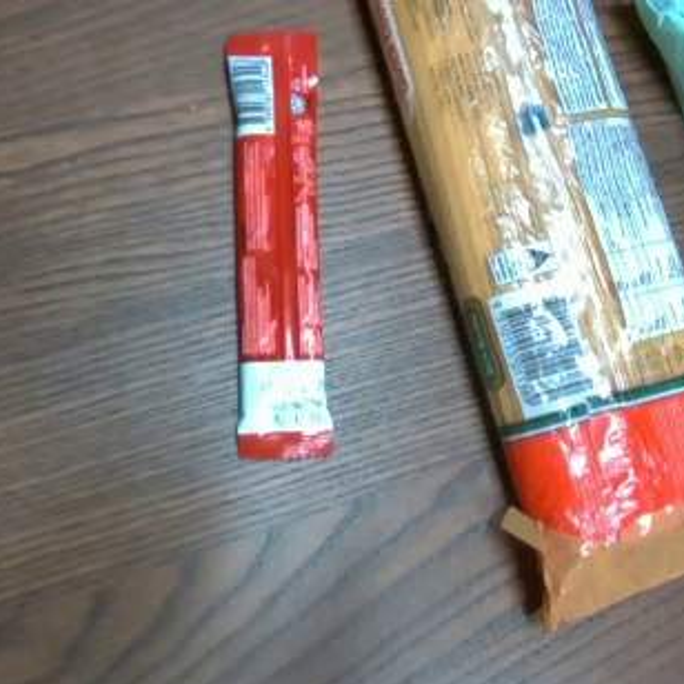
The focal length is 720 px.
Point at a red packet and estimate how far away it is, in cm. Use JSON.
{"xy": [287, 425], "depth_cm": 25.0}
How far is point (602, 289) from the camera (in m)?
0.247
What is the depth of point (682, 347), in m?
0.249
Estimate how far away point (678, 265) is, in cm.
25.5
